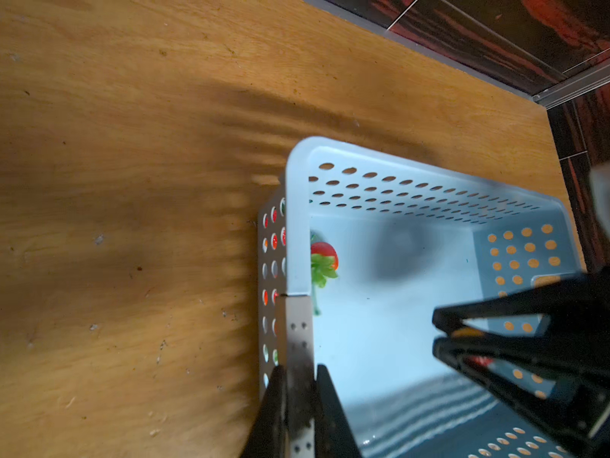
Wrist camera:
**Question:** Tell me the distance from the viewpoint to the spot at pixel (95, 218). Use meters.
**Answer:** 0.133 meters

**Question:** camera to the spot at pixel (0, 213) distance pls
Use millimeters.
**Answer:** 114 millimeters

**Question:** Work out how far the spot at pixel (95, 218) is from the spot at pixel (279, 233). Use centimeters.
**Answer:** 10.1 centimeters

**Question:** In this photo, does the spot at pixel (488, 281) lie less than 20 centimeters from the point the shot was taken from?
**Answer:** no

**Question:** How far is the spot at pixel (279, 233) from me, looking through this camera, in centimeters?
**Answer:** 13.1 centimeters

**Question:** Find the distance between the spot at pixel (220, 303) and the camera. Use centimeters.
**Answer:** 16.0 centimeters

